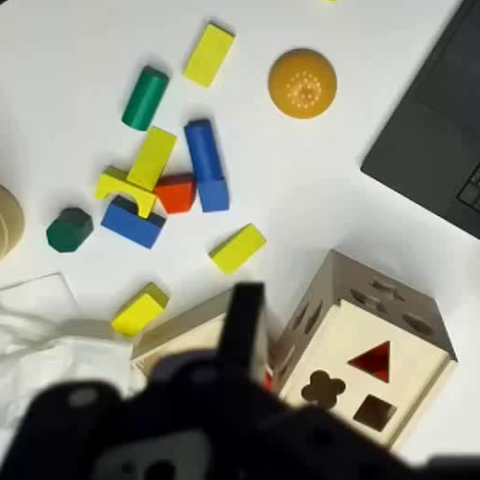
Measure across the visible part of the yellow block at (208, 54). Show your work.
Actual span ≈ 5.9 cm
Opposite edges: (195, 81), (221, 29)
Span in the image = √((221 - 195)² + (81 - 29)²) = 58 px
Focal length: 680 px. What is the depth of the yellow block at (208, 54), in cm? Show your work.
Distance from the camera = focal length × actual span / span in the image = 680 × 5.9 / 58 = 69.2 cm
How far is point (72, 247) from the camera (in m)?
0.728
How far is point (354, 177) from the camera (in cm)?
75.3
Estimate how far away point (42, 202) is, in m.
0.754
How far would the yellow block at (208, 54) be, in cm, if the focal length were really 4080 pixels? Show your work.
Distance from the camera = focal length × actual span / span in the image = 4080 × 5.9 / 58 = 415.0 cm
